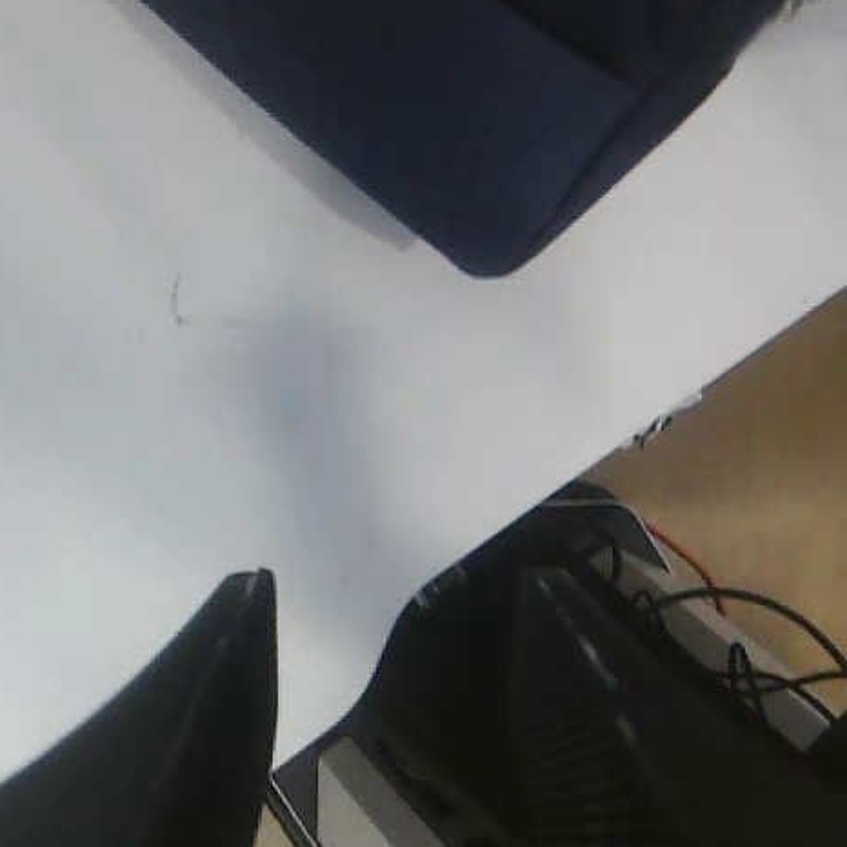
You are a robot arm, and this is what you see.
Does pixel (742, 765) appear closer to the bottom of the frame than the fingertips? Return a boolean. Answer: True.
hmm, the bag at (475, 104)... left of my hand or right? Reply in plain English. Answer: Hmm, right.
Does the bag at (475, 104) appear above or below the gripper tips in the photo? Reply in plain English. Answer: The bag at (475, 104) appears above the gripper tips in the photo.
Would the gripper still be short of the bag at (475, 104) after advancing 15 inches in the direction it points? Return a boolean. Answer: False
